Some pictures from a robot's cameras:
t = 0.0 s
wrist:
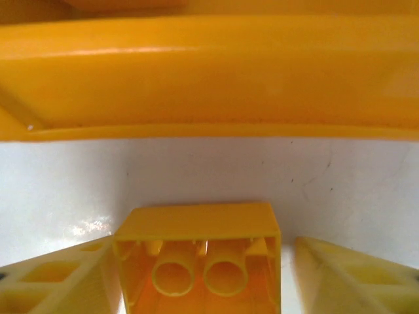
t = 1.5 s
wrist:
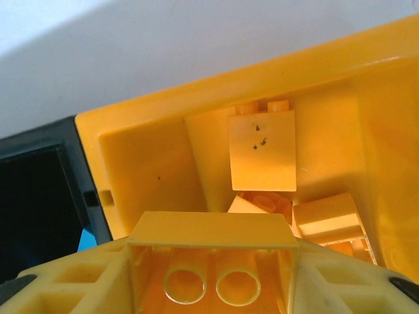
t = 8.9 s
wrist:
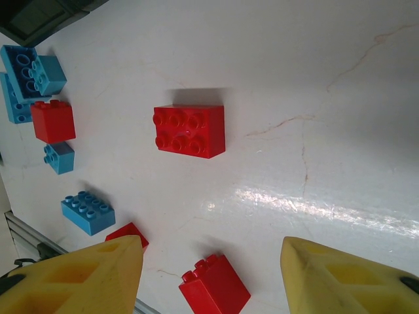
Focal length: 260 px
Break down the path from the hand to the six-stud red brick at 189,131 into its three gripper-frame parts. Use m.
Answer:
left by 0.014, up by 0.012, forward by 0.088
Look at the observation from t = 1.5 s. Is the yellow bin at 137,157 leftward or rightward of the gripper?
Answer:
left
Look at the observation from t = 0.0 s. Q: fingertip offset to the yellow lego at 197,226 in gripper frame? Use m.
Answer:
left by 0.004, up by 0.020, back by 0.011
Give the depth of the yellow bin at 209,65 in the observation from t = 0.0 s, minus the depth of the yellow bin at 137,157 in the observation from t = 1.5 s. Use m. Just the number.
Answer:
-0.074
